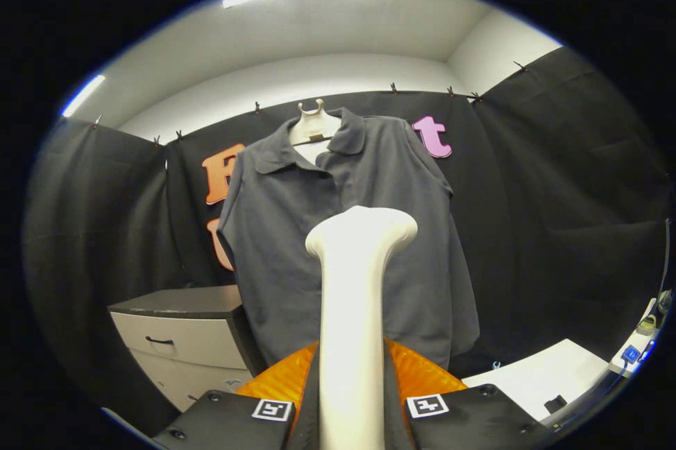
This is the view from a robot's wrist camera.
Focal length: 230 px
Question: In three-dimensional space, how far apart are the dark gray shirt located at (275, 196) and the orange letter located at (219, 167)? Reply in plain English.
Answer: I get 90.6 cm.

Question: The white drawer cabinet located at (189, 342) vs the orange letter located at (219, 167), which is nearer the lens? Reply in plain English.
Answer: It looks like the white drawer cabinet is nearer.

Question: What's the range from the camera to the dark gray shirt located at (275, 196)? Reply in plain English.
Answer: Roughly 40.8 cm from the viewpoint.

